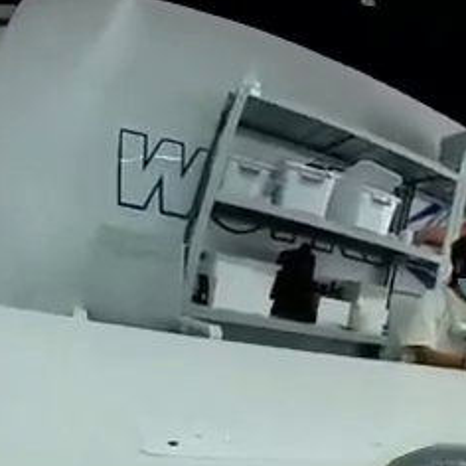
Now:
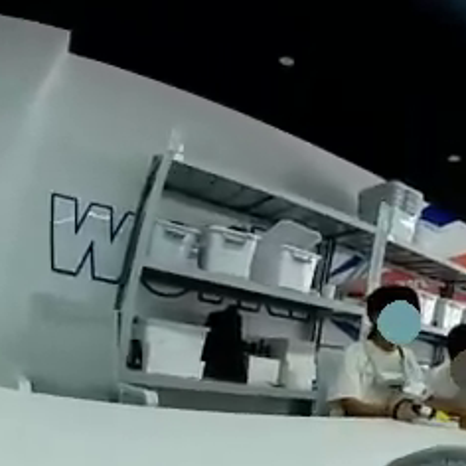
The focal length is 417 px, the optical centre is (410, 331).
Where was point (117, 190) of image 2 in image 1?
[189, 126]
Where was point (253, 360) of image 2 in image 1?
[323, 301]
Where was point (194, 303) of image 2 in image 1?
[266, 240]
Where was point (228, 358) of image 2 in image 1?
[297, 297]
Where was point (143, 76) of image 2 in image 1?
[217, 15]
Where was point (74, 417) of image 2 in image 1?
[126, 346]
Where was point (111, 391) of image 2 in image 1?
[173, 324]
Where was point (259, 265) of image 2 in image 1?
[336, 204]
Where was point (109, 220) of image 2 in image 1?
[180, 155]
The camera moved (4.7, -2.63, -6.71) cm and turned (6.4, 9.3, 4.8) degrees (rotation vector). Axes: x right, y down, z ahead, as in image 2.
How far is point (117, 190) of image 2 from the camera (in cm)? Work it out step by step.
In image 1: (189, 126)
Lens distortion: too large to triangulate
Estimated depth ≈ 205.0 cm
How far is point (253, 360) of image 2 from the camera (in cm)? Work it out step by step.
In image 1: (323, 301)
Lens distortion: too large to triangulate
Estimated depth ≈ 256.1 cm
